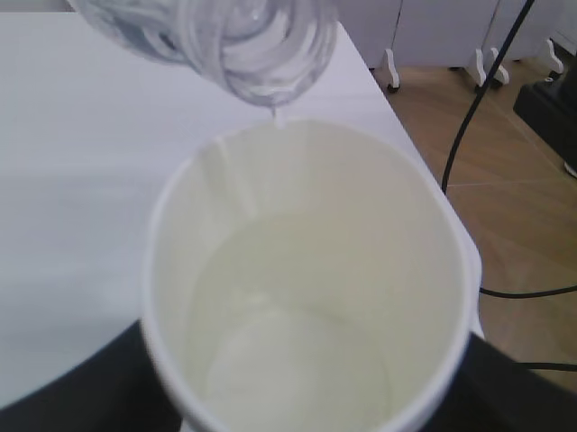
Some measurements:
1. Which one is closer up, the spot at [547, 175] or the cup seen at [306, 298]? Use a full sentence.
When the spot at [547, 175] and the cup seen at [306, 298] are compared by distance to the camera, the closer is the cup seen at [306, 298].
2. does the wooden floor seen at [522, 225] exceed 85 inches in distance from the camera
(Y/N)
N
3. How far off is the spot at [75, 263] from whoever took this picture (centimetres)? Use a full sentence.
The spot at [75, 263] has a depth from the camera of 24.1 centimetres.
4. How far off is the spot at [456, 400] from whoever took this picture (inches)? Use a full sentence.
The camera is separated from the spot at [456, 400] by 2.9 inches.
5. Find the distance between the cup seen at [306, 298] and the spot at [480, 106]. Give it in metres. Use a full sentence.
Between the cup seen at [306, 298] and the spot at [480, 106], the distance is 1.750 metres.
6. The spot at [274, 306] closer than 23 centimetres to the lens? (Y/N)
Y
